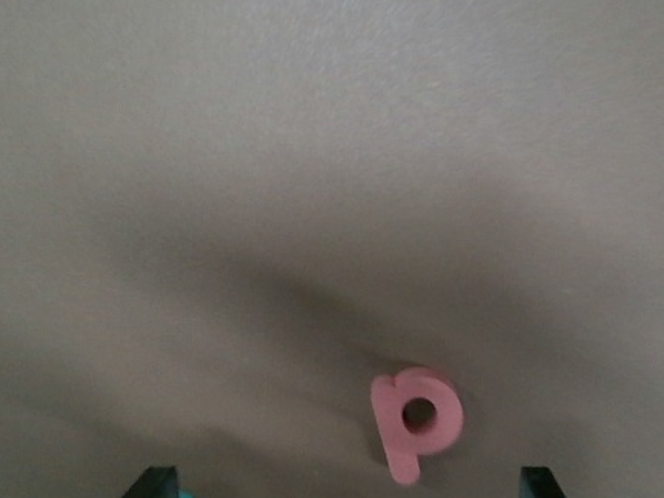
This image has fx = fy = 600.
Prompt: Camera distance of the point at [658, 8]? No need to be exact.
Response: Roughly 16cm.

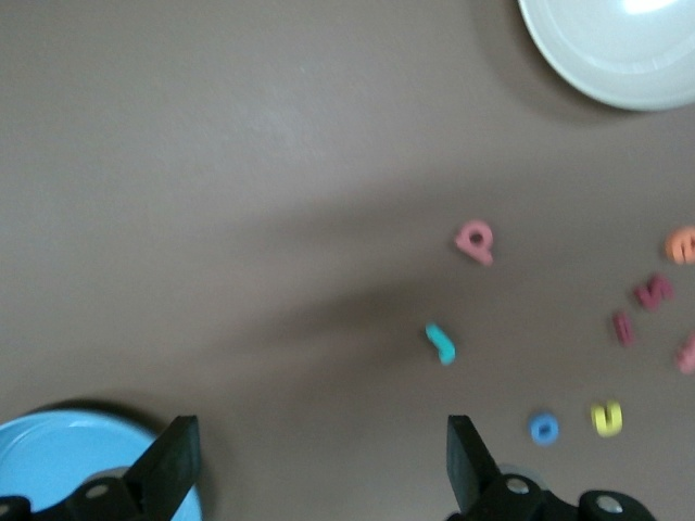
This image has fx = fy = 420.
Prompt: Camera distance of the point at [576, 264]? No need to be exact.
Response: Roughly 34cm.

